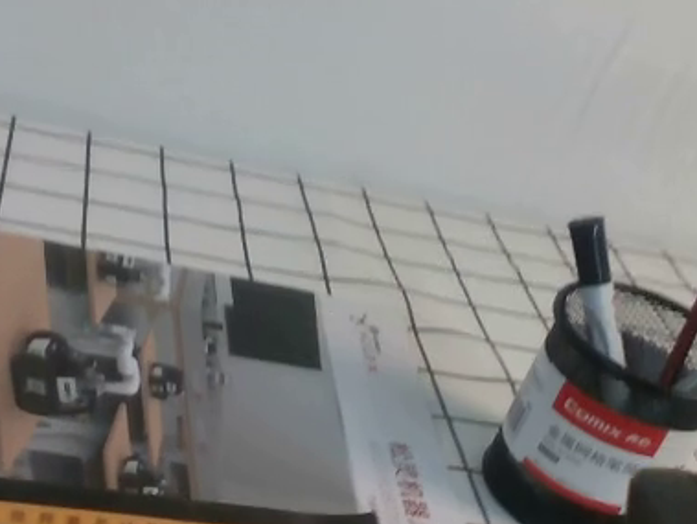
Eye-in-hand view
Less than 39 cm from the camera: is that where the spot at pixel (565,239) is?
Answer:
No
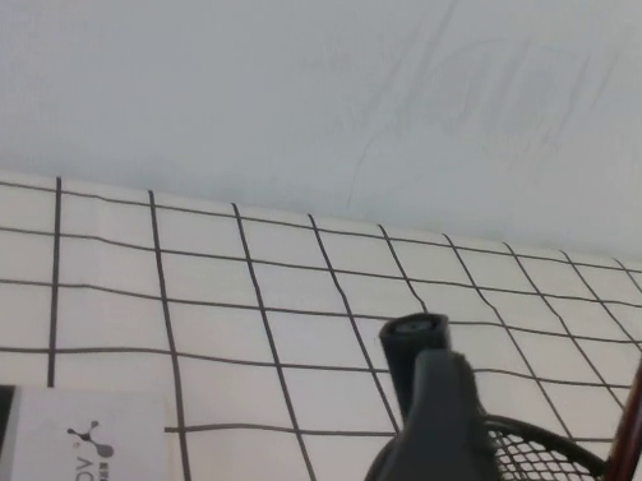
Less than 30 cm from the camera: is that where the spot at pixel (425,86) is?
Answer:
No
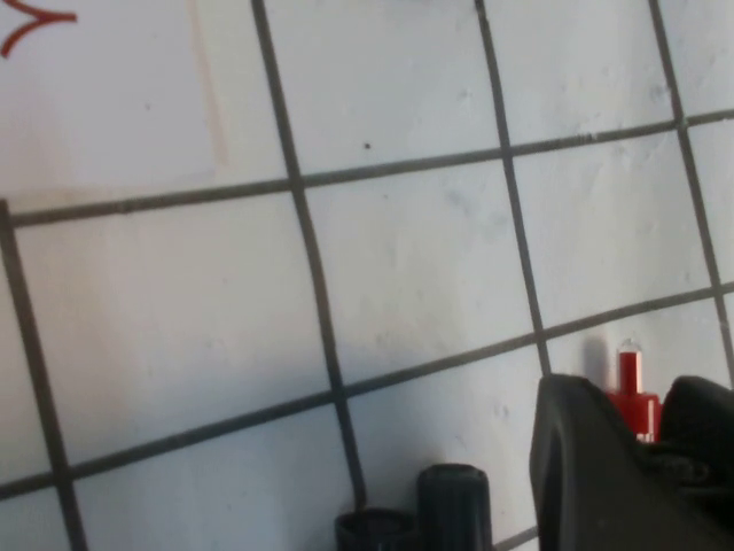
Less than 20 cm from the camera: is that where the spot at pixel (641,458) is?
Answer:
Yes
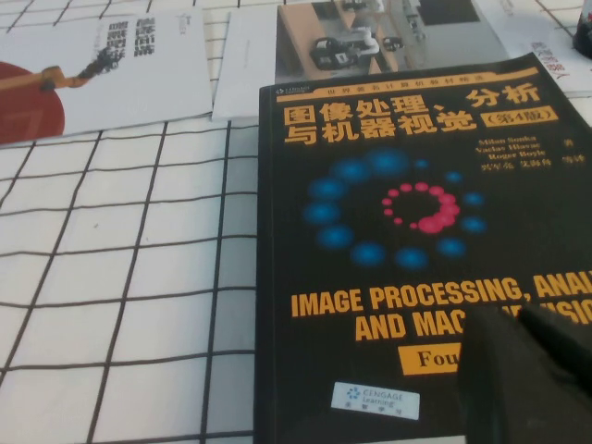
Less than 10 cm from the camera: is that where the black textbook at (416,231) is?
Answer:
No
